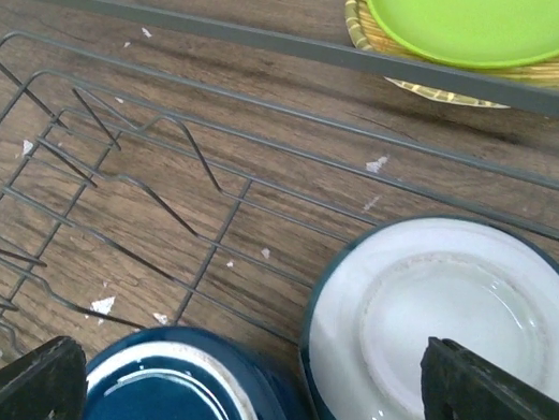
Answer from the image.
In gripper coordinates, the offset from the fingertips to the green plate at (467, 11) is 14 centimetres to the right, 8 centimetres up and 22 centimetres forward.
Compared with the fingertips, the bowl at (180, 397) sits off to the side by 2 centimetres to the left.
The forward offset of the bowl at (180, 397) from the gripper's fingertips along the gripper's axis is 2 centimetres.
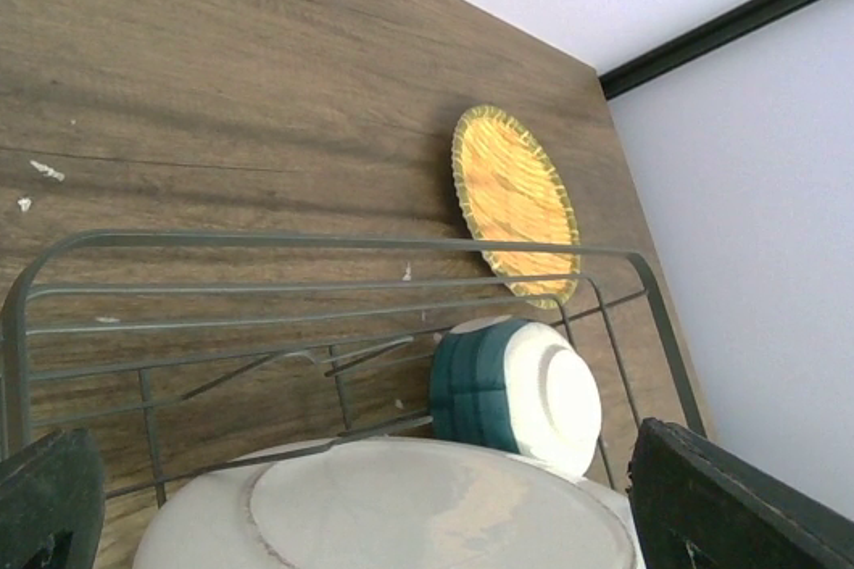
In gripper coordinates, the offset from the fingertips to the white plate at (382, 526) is 1 centimetre to the right, 10 centimetres down and 7 centimetres forward.
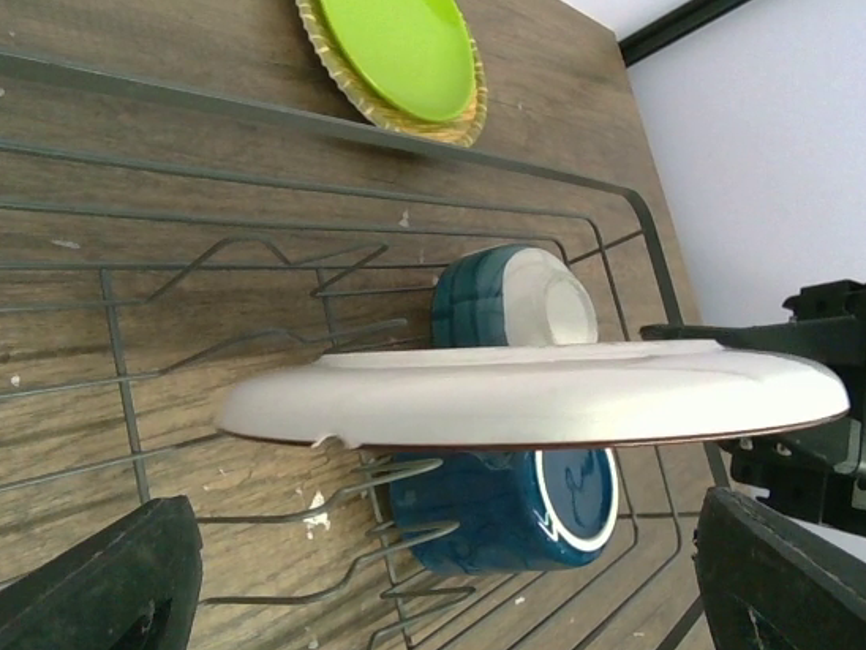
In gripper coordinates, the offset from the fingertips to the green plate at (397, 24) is 3 centimetres to the left, 7 centimetres up and 41 centimetres forward.
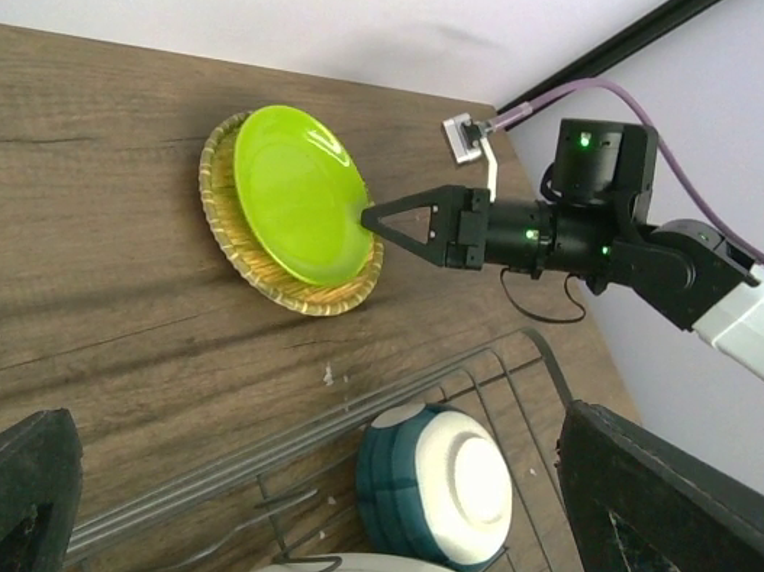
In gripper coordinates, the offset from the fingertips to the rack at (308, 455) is 1 centimetre to the left, 23 centimetres down and 22 centimetres forward.
